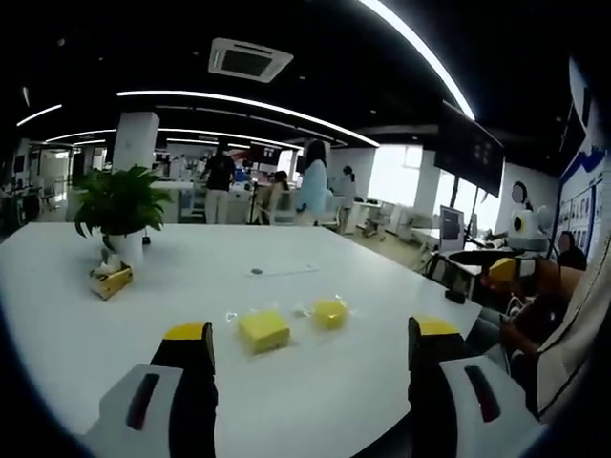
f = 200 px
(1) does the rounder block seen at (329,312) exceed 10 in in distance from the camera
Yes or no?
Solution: Yes.
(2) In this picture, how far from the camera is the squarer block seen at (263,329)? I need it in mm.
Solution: About 356 mm.
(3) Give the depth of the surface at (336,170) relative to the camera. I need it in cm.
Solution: About 718.3 cm.
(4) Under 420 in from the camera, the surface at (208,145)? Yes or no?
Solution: Yes.
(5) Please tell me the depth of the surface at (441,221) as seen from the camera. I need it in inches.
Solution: About 34.3 in.
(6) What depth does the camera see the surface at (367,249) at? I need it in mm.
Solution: About 1135 mm.
